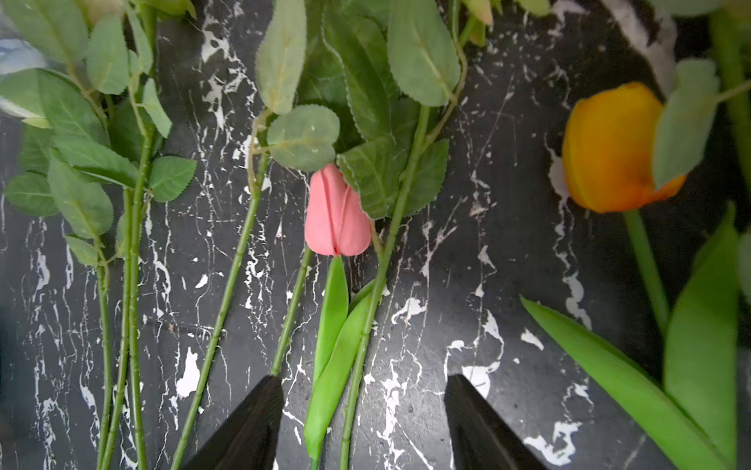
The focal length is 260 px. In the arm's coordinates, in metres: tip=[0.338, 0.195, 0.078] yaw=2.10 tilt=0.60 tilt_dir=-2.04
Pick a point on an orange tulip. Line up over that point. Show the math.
Orange tulip: at (610, 151)
Going straight down, the gripper lands at: (410, 335)
Offset right in the image ≈ 0.079 m
Offset up in the image ≈ 0.081 m
Image right, in the arm's axes = (cos(yaw), sin(yaw)) = (cos(2.10), sin(2.10)) = (-0.505, 0.863)
Image up, in the arm's axes = (-sin(yaw), cos(yaw)) = (-0.863, -0.505)
Move = offset right × image right + offset up × image up = 0.079 × (-0.505, 0.863) + 0.081 × (-0.863, -0.505) = (-0.110, 0.027) m
Target = tip + move = (0.338, 0.195) + (-0.110, 0.027) = (0.228, 0.222) m
Length of the move = √((-0.110)² + 0.027²) = 0.113 m
Lined up to begin with (within 0.02 m)? 0.113 ≥ 0.02, so no
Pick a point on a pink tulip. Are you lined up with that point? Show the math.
Pink tulip: at (337, 215)
Going straight down, the gripper lands at: (410, 335)
Offset right in the image ≈ -0.029 m
Offset up in the image ≈ 0.062 m
Image right, in the arm's axes = (cos(yaw), sin(yaw)) = (cos(2.10), sin(2.10)) = (-0.505, 0.863)
Image up, in the arm's axes = (-sin(yaw), cos(yaw)) = (-0.863, -0.505)
Move = offset right × image right + offset up × image up = -0.029 × (-0.505, 0.863) + 0.062 × (-0.863, -0.505) = (-0.039, -0.056) m
Target = tip + move = (0.338, 0.195) + (-0.039, -0.056) = (0.299, 0.139) m
Length of the move = √((-0.039)² + (-0.056)²) = 0.068 m
Lined up (within 0.02 m)? 0.068 ≥ 0.02, so no
